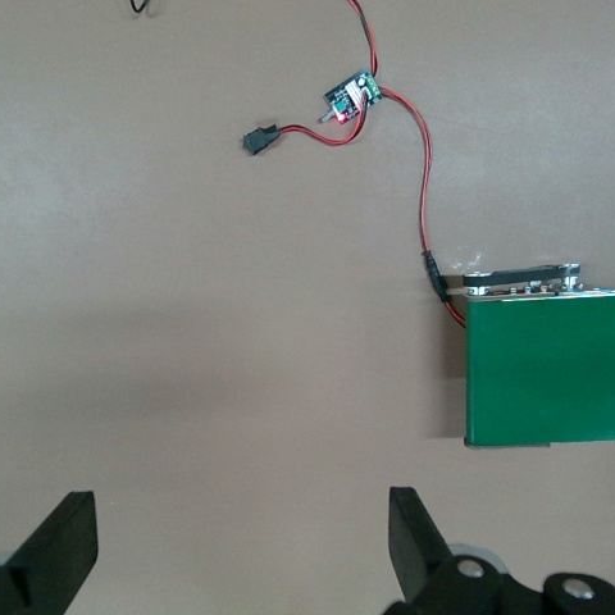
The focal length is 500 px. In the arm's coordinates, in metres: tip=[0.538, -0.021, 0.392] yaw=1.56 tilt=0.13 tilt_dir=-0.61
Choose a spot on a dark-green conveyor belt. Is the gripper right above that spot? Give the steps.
Dark-green conveyor belt: at (573, 367)
Where the gripper would land: (294, 297)
Error right in the image: about 0.274 m
Error up in the image: about -0.059 m
Image right, in the arm's axes = (cos(yaw), sin(yaw)) = (cos(1.56), sin(1.56)) = (0.011, 1.000)
Image up, in the arm's axes = (-sin(yaw), cos(yaw)) = (-1.000, 0.011)
Move = error right * image right + error up * image up = 0.274 * (0.011, 1.000) + (-0.059) * (-1.000, 0.011) = (0.062, 0.273) m
New position = tip + move = (0.538, -0.021) + (0.062, 0.273) = (0.600, 0.252) m
Length of the move = sqrt(0.062^2 + 0.273^2) = 0.280 m
Lined up (within 0.02 m)? 0.280 >= 0.02, so no
